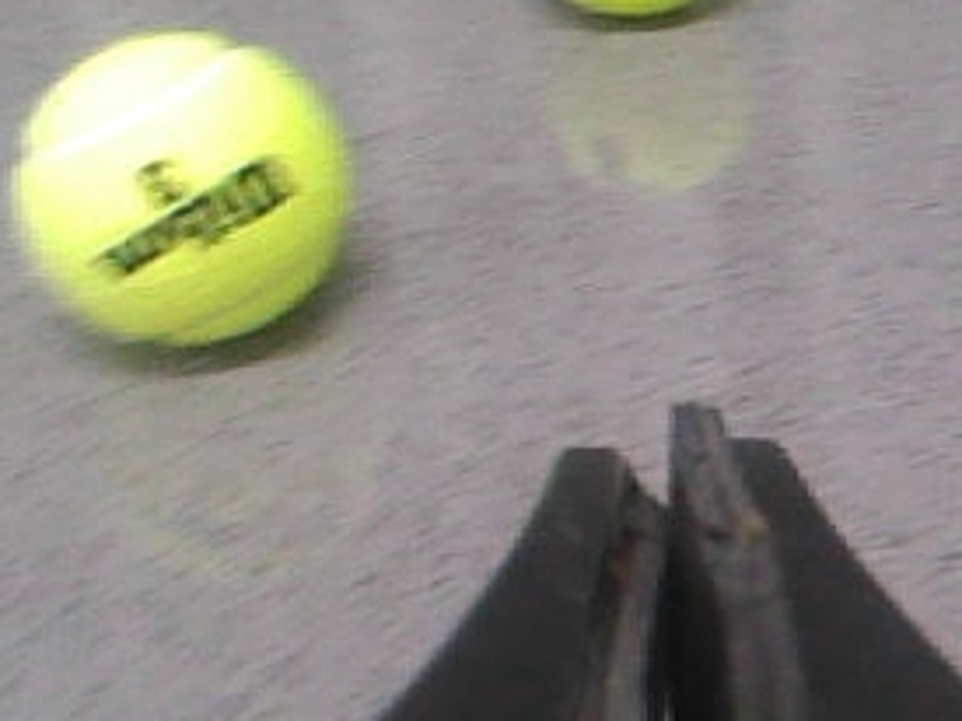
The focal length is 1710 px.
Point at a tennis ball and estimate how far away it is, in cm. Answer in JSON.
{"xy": [187, 166], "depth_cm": 35.1}
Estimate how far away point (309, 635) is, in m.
0.294
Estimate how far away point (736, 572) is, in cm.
10.0
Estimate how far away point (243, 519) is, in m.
0.325
